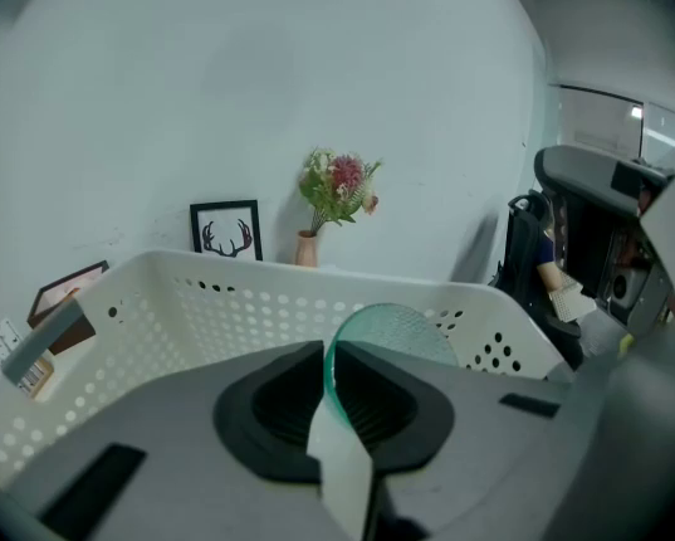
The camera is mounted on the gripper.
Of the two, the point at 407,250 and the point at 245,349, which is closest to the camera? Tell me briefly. The point at 245,349 is the nearer one.
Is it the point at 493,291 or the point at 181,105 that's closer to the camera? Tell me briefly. Looks like the point at 493,291.
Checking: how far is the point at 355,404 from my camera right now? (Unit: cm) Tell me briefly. Close to 9.0 cm.
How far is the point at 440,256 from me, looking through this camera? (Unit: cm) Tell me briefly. Maybe 75.0 cm.
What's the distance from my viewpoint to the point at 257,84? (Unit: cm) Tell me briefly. The point at 257,84 sits about 23.6 cm away.
